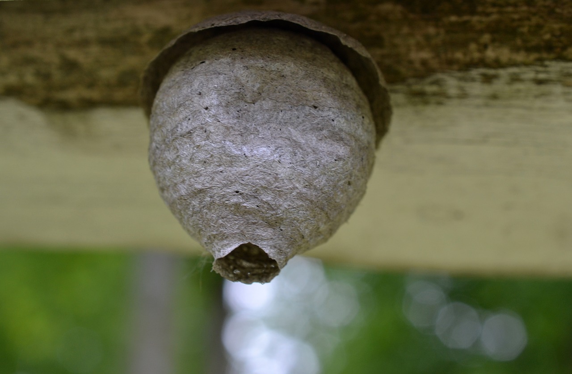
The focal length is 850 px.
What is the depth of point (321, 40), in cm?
18.7
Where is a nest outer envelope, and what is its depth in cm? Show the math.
Pixel: (254, 136)
Edge pixels: (245, 282), (277, 14)
Size in pixels = sqrt((277 - 245)**2 + (282 - 14)**2) = 270 px
Actual size ~ 5.6 cm
Depth = focal length * actual size / size in pixels = 850 * 5.6 / 270 = 17.6 cm
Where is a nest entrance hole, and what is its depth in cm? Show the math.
Pixel: (247, 265)
Edge pixels: (212, 263), (279, 267)
Size in pixels = sqrt((279 - 212)**2 + (267 - 263)**2) = 67 px
Actual size ~ 1.4 cm
Depth = focal length * actual size / size in pixels = 850 * 1.4 / 67 = 17.8 cm
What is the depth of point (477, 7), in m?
0.186
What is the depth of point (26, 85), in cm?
22.1
